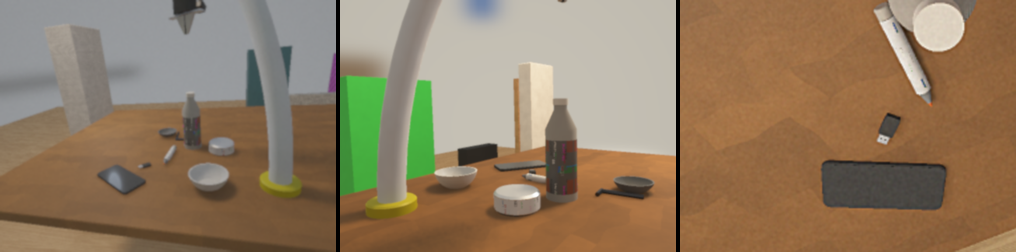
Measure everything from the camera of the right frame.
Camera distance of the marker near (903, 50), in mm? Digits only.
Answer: 486
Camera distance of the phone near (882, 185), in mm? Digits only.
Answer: 601
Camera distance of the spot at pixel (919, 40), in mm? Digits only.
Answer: 281
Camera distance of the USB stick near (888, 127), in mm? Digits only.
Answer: 551
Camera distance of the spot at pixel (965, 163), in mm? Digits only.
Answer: 582
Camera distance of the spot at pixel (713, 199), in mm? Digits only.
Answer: 648
